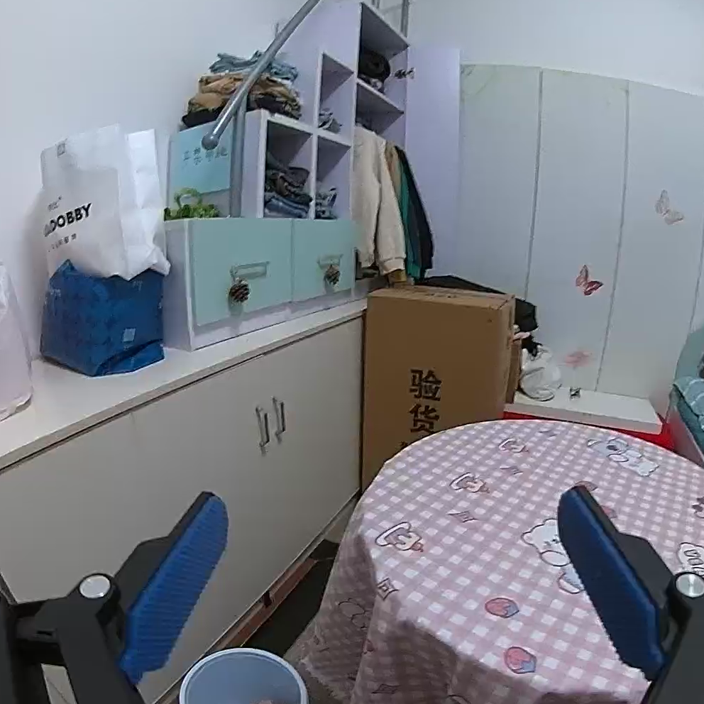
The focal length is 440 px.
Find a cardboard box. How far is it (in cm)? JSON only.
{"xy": [436, 350], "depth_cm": 135.6}
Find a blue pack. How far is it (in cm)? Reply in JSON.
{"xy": [101, 324], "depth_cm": 71.4}
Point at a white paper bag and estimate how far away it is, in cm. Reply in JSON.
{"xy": [101, 177], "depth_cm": 65.1}
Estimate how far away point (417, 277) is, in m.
1.721
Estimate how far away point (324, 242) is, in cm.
130.3
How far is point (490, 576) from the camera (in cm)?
40.9
